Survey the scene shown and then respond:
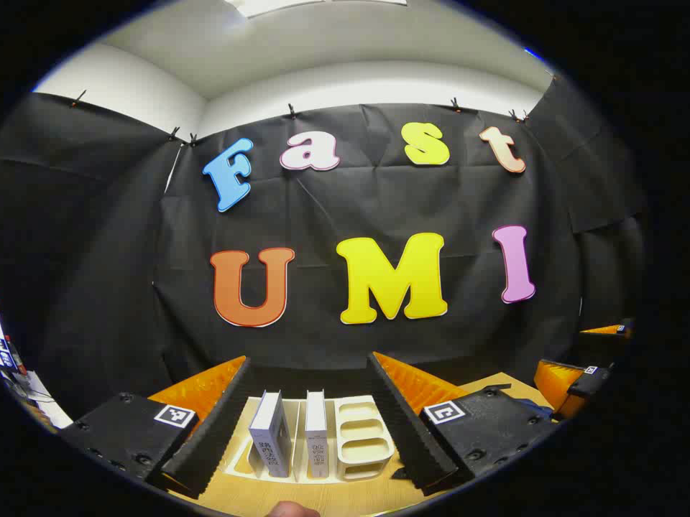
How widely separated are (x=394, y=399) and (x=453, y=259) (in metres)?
0.677

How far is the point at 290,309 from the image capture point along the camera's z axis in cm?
66.1

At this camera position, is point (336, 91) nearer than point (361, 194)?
No

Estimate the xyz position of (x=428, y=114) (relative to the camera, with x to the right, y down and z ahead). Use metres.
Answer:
(0.417, -0.750, 0.805)

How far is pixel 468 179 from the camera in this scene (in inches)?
28.47

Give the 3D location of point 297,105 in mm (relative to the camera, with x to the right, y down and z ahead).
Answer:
(-203, -886, 893)

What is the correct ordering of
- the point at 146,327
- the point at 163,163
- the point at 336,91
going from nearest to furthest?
the point at 146,327 < the point at 163,163 < the point at 336,91

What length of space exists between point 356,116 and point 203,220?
806mm

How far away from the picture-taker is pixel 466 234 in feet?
2.249

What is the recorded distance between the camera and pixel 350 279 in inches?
26.73

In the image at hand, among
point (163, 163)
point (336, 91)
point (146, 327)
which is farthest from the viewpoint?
point (336, 91)

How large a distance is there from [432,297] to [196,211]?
2.902 ft

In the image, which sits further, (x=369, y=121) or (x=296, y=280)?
(x=369, y=121)

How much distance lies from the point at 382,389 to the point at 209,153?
1.106 m

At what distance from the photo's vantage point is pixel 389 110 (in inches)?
32.04

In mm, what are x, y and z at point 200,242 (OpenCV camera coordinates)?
(-498, -66, 672)

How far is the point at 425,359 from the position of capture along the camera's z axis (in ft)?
2.077

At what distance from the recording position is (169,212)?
64.9 centimetres

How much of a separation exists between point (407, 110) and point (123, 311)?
1458 mm

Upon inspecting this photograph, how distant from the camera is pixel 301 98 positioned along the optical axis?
0.909m

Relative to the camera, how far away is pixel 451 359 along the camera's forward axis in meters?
0.631

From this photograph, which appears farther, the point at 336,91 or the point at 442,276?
the point at 336,91

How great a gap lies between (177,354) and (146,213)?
615mm
